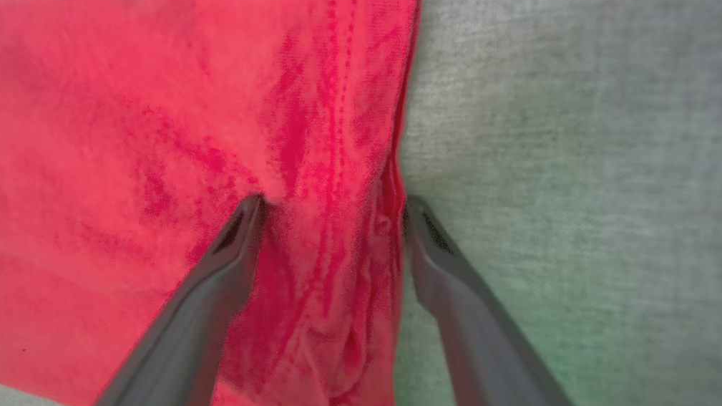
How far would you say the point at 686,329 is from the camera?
8.4 cm

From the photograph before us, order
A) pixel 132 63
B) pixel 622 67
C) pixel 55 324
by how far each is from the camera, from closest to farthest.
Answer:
pixel 622 67 < pixel 132 63 < pixel 55 324

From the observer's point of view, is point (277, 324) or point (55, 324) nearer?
point (277, 324)

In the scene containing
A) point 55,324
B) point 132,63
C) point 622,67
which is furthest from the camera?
point 55,324

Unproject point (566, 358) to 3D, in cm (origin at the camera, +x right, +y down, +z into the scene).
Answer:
(5.0, 3.8, 9.1)

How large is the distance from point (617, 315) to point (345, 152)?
0.246 ft

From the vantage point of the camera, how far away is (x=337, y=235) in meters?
0.10

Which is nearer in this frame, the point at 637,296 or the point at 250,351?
the point at 637,296

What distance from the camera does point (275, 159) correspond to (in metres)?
0.09

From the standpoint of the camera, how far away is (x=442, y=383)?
10.0cm

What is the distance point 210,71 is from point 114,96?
0.04 metres

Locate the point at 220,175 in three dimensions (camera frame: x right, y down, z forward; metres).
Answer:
(-0.042, -0.008, 0.101)

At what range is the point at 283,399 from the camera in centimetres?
10.9

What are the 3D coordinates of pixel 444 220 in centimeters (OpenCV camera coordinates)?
(2.1, 0.4, 9.0)

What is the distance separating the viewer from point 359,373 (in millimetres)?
103

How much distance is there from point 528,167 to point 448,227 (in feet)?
0.07

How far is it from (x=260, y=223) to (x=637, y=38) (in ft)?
0.32

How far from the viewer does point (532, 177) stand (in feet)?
0.28

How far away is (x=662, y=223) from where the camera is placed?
81 millimetres

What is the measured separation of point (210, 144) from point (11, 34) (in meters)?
0.09

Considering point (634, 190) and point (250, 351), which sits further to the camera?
point (250, 351)

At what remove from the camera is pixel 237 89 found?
0.09 m
